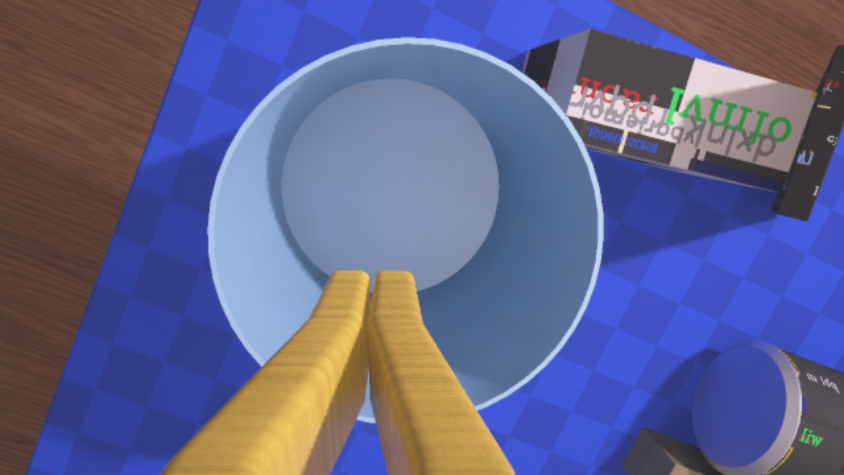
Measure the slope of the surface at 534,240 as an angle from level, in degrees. about 88 degrees
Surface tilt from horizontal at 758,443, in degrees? about 90 degrees
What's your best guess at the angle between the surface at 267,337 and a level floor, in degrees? about 89 degrees
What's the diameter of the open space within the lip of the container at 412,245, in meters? about 0.122m
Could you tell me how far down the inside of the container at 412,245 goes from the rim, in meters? about 0.124m
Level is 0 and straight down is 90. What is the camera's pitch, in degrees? about 76 degrees
